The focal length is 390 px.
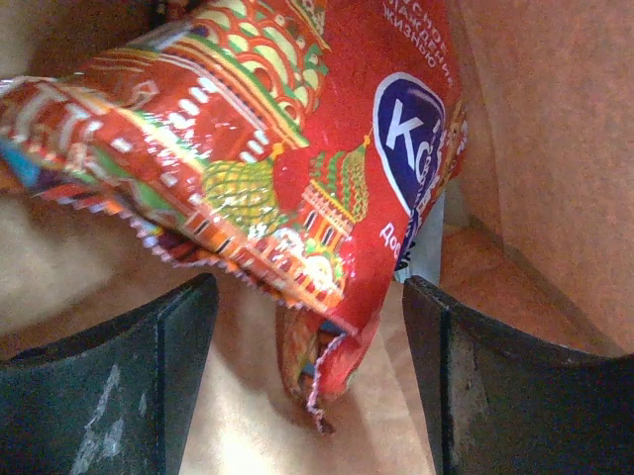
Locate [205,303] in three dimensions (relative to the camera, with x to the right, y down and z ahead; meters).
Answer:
(-0.042, 0.024, 0.137)

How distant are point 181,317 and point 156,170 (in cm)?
4.7

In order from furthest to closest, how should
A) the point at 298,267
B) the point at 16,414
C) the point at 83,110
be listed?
the point at 298,267 → the point at 83,110 → the point at 16,414

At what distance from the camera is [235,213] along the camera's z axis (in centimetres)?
10.0

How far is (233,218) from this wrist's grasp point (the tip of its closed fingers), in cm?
5.8

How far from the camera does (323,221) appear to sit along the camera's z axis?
0.392ft

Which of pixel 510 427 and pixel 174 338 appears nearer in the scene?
pixel 510 427

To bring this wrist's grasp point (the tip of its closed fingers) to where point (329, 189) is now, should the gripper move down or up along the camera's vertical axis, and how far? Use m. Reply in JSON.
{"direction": "up", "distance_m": 0.031}

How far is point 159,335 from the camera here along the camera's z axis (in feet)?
0.324

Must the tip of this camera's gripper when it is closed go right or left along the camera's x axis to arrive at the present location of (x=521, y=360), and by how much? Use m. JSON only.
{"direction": "right", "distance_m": 0.036}

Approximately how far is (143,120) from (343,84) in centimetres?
6.2

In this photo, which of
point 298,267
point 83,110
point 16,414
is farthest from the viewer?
point 298,267

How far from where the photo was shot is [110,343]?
0.081 metres

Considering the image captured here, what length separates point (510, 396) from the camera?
6.4 cm

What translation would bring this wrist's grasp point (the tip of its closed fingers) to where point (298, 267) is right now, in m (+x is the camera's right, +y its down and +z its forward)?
(-0.004, -0.007, -0.036)

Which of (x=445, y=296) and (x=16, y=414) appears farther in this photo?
(x=445, y=296)

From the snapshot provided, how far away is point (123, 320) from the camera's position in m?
0.098

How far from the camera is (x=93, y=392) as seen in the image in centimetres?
7.0

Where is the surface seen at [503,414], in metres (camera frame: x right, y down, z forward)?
(0.031, 0.031, 0.067)

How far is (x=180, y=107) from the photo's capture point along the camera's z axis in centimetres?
9.1

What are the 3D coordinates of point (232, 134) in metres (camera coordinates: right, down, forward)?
(-0.023, -0.026, 0.099)

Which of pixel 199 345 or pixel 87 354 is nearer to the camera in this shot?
pixel 87 354

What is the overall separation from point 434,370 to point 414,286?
31 mm

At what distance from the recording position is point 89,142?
0.083 m

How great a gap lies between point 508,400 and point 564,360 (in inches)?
0.44

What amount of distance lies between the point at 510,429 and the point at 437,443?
46 millimetres
